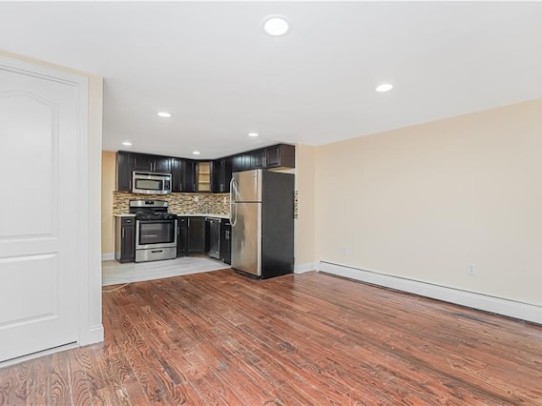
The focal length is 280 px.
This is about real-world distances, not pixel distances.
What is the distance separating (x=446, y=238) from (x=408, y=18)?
9.01ft

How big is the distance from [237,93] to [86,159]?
142cm

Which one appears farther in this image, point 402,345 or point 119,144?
point 119,144

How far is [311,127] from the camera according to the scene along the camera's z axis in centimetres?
387

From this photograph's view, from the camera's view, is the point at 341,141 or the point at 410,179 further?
the point at 341,141

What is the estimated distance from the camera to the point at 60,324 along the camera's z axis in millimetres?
2216

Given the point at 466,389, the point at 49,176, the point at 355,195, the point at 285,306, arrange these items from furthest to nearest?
the point at 355,195
the point at 285,306
the point at 49,176
the point at 466,389

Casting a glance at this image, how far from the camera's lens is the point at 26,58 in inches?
81.8

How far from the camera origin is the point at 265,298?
11.6 ft

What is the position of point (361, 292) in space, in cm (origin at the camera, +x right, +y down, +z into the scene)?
(123, 122, 382)

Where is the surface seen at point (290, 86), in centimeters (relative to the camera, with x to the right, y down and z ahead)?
(18, -105, 252)

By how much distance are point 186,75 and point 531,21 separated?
2334 millimetres

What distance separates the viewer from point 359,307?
3250mm

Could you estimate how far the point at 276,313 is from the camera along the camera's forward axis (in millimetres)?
3068

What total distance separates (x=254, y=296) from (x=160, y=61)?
2776 mm

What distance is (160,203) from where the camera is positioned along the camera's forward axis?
6.26 meters

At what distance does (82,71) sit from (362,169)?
3662mm

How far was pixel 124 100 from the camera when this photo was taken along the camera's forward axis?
2.92 meters

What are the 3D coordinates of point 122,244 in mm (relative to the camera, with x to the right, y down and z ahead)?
(-2857, 799, 5465)

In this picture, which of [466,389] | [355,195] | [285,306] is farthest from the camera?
[355,195]

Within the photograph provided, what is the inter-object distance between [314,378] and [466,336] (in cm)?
159

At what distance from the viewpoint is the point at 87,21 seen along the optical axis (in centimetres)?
165

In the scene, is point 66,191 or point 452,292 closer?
point 66,191
